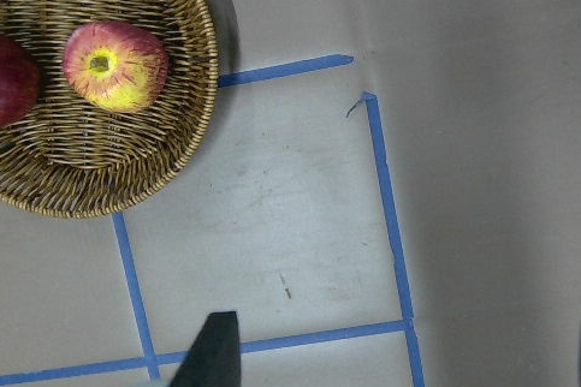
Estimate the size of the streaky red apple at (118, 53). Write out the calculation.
Actual span ≈ 6.3 cm
Opposite edges: (101, 107), (128, 24)
Span in the image = √((128 − 101)² + (107 − 24)²) = 87 px
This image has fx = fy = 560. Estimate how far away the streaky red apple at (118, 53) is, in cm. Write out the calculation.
Depth = focal length × actual span / span in the image = 560 × 6.3 / 87 = 40.6 cm
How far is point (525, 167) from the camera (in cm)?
46.3
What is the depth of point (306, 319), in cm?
48.7
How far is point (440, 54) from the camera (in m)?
0.45
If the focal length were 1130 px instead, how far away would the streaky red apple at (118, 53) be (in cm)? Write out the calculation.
Depth = focal length × actual span / span in the image = 1130 × 6.3 / 87 = 81.8 cm
